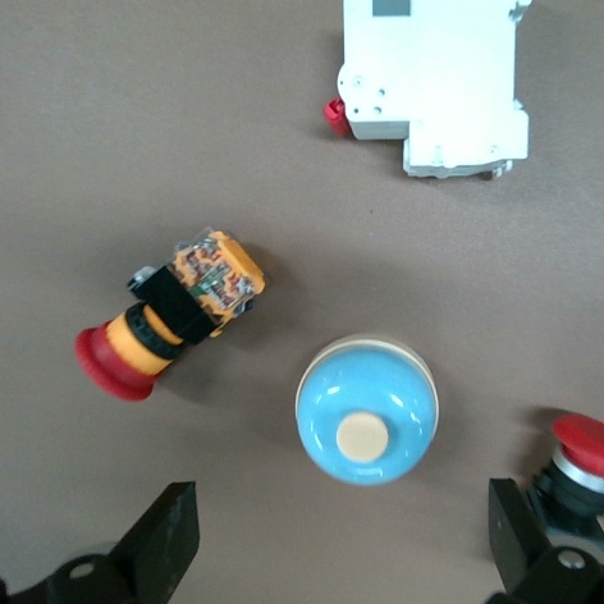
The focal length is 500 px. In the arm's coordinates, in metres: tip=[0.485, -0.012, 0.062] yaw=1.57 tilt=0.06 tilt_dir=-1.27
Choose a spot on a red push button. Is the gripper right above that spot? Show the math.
Red push button: at (595, 447)
Spot straight below the gripper: (350, 454)
Gap right in the picture ~ 0.096 m
Gap up in the picture ~ 0.000 m
Picture right, in the arm's axes = (cos(yaw), sin(yaw)) = (cos(1.57), sin(1.57)) = (0.001, 1.000)
Picture up, in the arm's axes = (-sin(yaw), cos(yaw)) = (-1.000, 0.001)
Move = gap right * picture right + gap up * picture up = 0.096 * (0.001, 1.000) + 0.000 * (-1.000, 0.001) = (0.000, 0.096) m
New position = tip + move = (0.485, -0.012) + (0.000, 0.096) = (0.485, 0.084) m
Length of the move = sqrt(0.000**2 + 0.096**2) = 0.096 m
Lined up (within 0.02 m)? 0.096 >= 0.02, so no
